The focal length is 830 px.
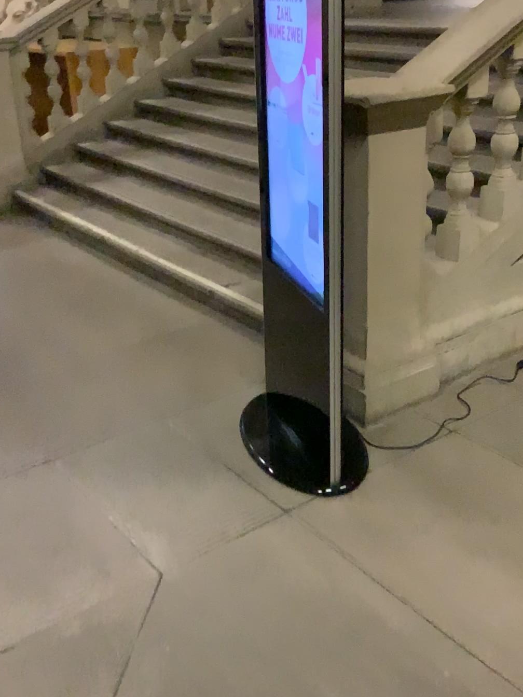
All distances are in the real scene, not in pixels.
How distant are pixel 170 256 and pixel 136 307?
0.49 m

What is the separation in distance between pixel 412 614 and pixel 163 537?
85cm

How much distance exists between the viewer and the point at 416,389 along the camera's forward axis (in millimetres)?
3483

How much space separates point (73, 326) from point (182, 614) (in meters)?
2.27

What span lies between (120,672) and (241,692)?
1.06ft

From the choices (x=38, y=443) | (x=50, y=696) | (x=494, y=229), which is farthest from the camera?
(x=494, y=229)

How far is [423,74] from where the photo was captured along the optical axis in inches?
119

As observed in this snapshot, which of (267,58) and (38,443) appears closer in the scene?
(267,58)

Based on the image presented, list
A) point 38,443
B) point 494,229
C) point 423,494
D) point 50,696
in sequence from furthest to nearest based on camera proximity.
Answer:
1. point 494,229
2. point 38,443
3. point 423,494
4. point 50,696

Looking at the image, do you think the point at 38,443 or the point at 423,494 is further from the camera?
the point at 38,443

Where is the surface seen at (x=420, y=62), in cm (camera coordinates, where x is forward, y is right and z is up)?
(310, 61, 110)

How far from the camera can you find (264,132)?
306 centimetres

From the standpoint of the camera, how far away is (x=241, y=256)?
484cm

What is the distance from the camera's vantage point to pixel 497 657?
219 centimetres

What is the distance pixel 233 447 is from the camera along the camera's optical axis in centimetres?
323

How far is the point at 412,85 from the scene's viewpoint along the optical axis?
2.94m

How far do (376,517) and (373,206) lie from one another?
112cm

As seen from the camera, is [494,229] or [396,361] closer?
[396,361]

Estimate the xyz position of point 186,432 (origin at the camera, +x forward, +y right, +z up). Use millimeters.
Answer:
(3353, -299, -333)

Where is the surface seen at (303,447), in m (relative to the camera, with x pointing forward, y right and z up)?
(3.10, 0.16, -0.37)

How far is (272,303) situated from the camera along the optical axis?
11.3 ft

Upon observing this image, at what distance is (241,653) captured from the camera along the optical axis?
2.26 meters

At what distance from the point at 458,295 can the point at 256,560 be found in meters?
1.62
